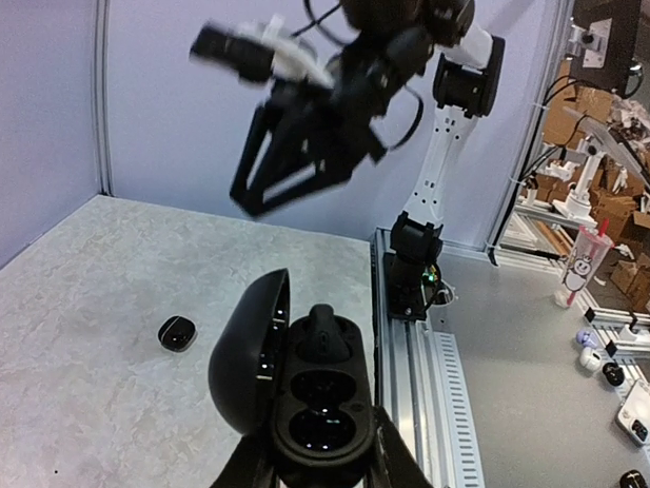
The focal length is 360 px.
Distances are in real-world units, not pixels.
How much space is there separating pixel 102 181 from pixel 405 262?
796 millimetres

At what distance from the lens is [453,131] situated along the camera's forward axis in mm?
503

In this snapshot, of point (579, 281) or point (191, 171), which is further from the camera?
point (191, 171)

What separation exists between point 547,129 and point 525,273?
0.352 metres

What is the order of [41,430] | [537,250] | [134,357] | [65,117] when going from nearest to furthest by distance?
[41,430]
[134,357]
[65,117]
[537,250]

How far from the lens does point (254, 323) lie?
0.267 ft

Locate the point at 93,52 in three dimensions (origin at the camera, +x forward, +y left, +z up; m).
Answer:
(0.654, 0.559, 0.461)

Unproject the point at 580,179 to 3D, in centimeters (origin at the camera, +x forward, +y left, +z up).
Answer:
(110.8, -97.1, 23.8)

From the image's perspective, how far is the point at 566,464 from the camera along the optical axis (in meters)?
0.354

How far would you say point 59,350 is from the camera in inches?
15.60

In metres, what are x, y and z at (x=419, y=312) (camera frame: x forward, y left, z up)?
(0.591, -0.162, -0.117)

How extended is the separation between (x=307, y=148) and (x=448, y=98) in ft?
1.149

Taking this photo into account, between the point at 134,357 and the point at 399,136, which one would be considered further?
the point at 399,136

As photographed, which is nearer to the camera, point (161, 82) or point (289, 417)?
point (289, 417)

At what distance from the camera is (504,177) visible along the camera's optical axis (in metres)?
0.751

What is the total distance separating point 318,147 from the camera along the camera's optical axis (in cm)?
24.0

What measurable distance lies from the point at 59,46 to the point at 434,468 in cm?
99.6

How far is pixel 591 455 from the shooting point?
0.362 metres

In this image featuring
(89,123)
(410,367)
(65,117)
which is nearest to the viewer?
(410,367)

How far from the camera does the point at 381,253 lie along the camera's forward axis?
76.1 cm

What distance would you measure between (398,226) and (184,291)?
370 millimetres

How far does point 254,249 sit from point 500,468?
57.3 cm

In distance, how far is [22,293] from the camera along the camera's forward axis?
1.512ft
